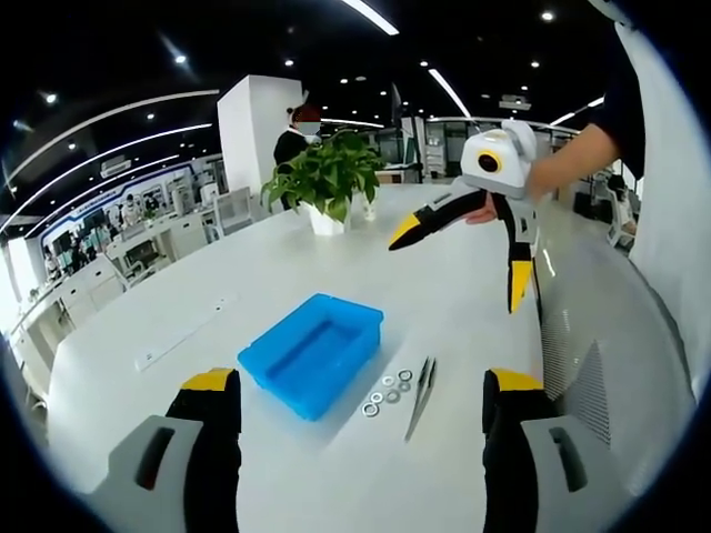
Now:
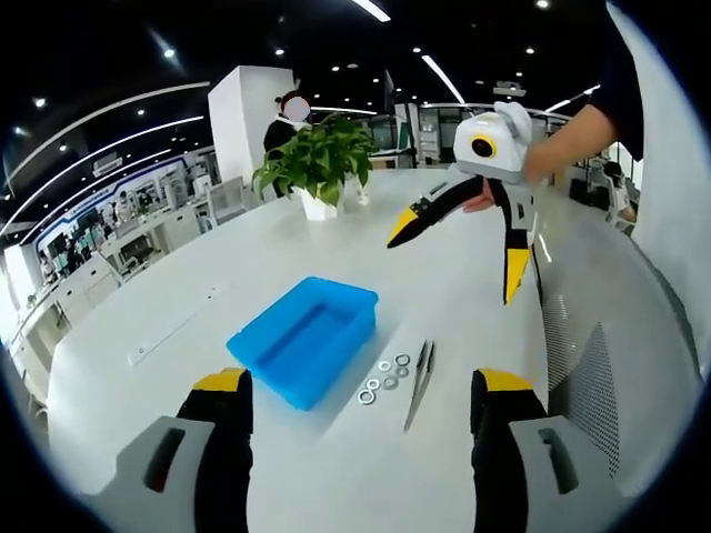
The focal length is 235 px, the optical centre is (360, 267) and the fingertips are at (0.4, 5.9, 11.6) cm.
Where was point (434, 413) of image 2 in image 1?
[435, 424]
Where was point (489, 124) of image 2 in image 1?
[496, 141]
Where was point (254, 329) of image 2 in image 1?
[264, 343]
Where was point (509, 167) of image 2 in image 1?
[513, 182]
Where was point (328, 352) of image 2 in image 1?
[335, 368]
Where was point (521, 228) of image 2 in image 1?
[524, 241]
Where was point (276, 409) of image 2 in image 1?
[282, 418]
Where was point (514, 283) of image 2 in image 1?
[519, 293]
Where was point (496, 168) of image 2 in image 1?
[500, 183]
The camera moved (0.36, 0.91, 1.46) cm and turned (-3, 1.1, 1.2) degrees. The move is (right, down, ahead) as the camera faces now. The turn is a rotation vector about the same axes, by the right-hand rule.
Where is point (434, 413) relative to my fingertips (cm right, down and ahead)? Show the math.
In image 1: (435, 424)
Lens distortion: too large to triangulate
Depth by eye ≈ 19.2 cm
Right of the camera ≈ 7.4 cm
Down from the camera ≈ 14.5 cm
Offset = (right, down, depth) − fingertips = (7.4, 14.5, 19.2) − (0.4, 5.9, 11.6) = (7.0, 8.6, 7.6) cm
If I closed now, would that point be between the fingertips? no
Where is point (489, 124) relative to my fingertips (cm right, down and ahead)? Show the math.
In image 1: (496, 141)
Lens distortion: too large to triangulate
Depth by eye ≈ 16.6 cm
Right of the camera ≈ 12.1 cm
Down from the camera ≈ -13.4 cm
Offset = (right, down, depth) − fingertips = (12.1, -13.4, 16.6) − (0.4, 5.9, 11.6) = (11.7, -19.3, 5.0) cm
If I closed now, would that point be between the fingertips? no
